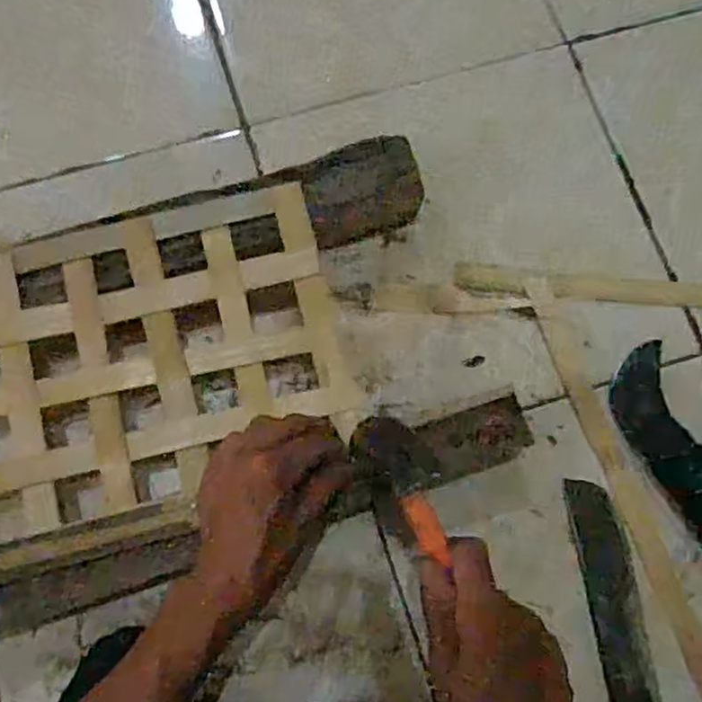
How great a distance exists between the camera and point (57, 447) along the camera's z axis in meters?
0.465

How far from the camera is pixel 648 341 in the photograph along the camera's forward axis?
23.32 inches

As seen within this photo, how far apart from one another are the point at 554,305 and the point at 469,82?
20.5cm

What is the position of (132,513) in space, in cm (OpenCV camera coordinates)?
(-14.8, 11.0, 46.3)

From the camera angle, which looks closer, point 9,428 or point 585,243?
point 9,428

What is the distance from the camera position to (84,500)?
45.9cm

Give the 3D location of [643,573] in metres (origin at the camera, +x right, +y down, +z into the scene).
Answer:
(0.216, 0.166, 0.544)

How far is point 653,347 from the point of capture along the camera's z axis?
591 mm

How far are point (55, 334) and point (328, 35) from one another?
1.132 ft

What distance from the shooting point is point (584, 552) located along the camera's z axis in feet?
1.798

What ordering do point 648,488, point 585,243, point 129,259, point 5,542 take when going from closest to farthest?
point 5,542, point 129,259, point 648,488, point 585,243

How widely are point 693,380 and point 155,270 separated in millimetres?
430

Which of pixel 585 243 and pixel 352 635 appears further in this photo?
pixel 585 243

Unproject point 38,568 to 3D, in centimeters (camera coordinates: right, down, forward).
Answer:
(-20.7, 14.4, 45.0)

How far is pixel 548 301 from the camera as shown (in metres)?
0.587

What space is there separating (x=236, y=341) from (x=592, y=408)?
284 mm

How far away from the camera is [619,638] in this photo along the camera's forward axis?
1.749 feet

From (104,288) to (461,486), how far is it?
11.96 inches

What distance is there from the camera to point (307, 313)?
0.514 metres

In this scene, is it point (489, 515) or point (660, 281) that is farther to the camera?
point (660, 281)

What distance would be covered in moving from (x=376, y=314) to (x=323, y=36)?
24.8cm

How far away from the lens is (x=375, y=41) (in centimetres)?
61.6

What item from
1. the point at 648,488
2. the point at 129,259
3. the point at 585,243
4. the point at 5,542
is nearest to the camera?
the point at 5,542
